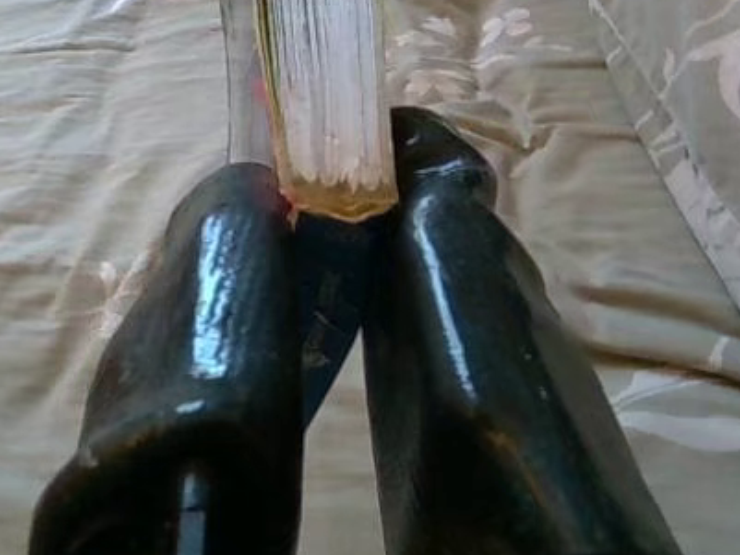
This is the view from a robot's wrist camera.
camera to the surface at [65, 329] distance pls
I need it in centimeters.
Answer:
around 40.3 cm
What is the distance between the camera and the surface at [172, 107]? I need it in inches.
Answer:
around 20.6 in
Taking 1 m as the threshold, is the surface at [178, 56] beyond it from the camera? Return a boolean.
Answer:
false
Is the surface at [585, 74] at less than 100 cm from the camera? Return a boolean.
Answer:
true
